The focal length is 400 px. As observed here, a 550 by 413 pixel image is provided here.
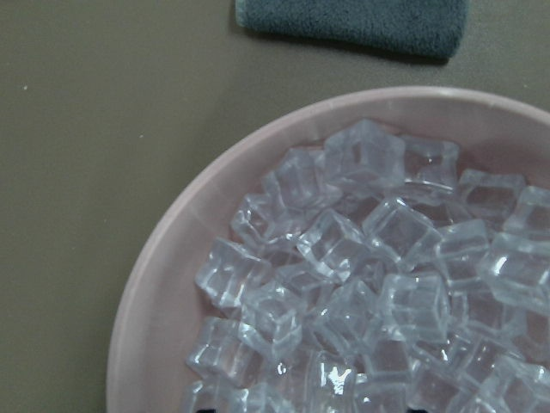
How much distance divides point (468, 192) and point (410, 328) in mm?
63

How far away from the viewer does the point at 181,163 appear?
0.752 feet

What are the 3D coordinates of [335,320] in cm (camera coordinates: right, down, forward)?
(2.6, 5.1, 17.6)

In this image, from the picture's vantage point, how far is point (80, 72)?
0.232m

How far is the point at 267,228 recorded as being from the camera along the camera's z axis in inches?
6.87

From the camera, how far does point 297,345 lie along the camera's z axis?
17.7 cm

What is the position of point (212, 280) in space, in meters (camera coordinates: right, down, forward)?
(-0.028, 0.033, 0.176)

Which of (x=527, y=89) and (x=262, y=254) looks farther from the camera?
(x=527, y=89)

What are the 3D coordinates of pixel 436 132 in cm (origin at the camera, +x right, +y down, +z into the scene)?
(6.0, -2.7, 14.9)

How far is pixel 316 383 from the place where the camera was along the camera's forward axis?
17.5cm

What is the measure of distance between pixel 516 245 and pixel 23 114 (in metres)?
0.263

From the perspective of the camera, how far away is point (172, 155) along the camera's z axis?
0.229 meters

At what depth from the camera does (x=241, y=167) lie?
138 mm

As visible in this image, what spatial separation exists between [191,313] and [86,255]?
3.62 inches

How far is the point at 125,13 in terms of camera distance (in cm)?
23.0

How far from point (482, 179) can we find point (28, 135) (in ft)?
0.798

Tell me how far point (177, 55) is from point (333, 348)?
0.586 feet

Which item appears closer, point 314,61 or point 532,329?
point 532,329

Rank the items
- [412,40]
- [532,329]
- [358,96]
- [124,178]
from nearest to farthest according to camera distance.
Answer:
1. [358,96]
2. [532,329]
3. [412,40]
4. [124,178]

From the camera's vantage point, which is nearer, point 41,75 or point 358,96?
point 358,96

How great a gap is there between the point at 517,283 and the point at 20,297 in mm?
258

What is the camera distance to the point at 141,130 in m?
0.230

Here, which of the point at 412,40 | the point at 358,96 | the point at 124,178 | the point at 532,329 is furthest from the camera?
the point at 124,178
